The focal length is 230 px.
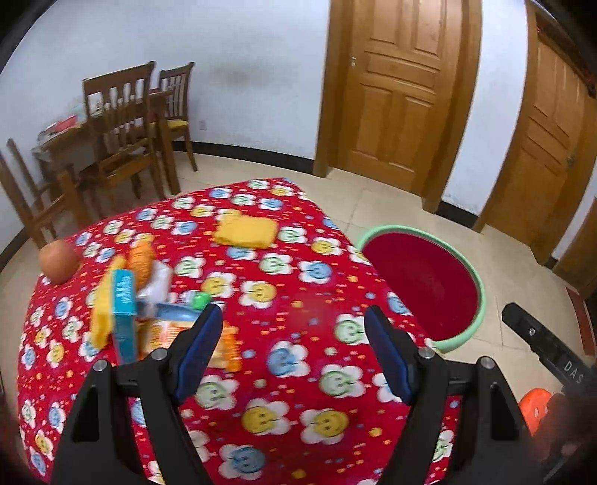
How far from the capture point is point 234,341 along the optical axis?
7.86 inches

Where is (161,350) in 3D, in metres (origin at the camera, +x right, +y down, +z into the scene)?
(-0.049, 0.038, 0.067)

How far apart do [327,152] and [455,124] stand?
3.119ft

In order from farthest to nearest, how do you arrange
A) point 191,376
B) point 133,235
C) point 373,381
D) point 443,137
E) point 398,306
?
point 443,137
point 133,235
point 398,306
point 373,381
point 191,376

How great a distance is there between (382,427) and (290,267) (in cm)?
20.3

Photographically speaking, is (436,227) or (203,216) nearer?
(203,216)

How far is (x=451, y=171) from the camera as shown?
122.4cm

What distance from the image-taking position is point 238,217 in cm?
32.2

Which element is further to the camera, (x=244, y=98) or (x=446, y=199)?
(x=244, y=98)

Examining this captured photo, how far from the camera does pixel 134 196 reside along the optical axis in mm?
1418

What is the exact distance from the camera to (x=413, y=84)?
1.133 m

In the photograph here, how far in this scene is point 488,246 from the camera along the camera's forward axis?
48.63 inches

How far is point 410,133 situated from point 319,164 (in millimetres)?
736

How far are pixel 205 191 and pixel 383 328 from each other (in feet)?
1.304

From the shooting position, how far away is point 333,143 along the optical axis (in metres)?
1.588

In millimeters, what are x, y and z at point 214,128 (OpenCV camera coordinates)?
(-735, -1073, 1778)

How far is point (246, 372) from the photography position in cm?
17.8
